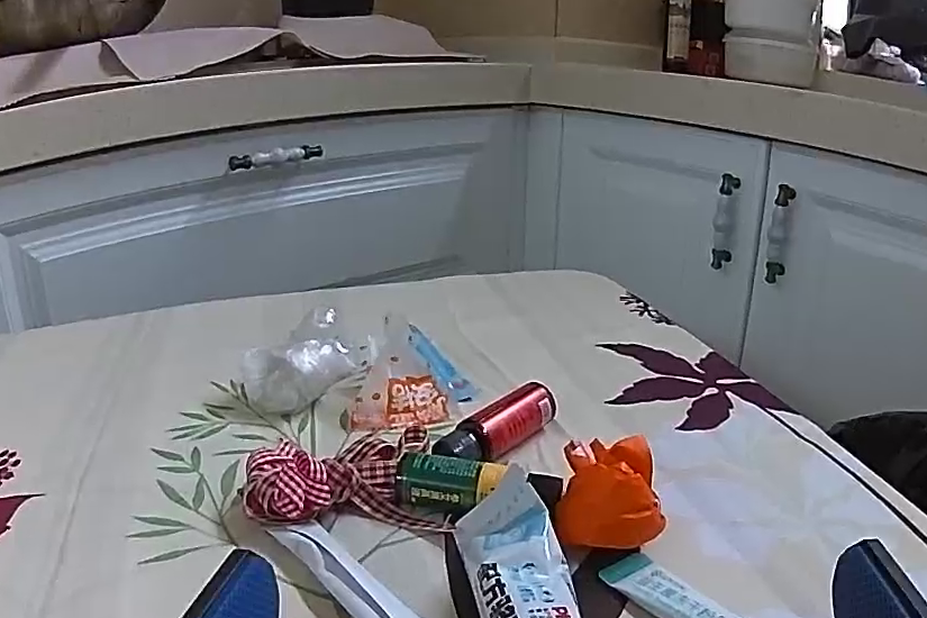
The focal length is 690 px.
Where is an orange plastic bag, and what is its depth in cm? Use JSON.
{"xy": [609, 505], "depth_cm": 25.6}
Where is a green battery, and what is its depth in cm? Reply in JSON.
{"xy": [446, 484], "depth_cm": 28.2}
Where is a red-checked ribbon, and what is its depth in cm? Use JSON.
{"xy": [291, 484], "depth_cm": 25.7}
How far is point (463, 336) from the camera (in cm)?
46.5
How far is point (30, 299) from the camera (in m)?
0.583
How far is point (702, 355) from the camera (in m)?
0.457
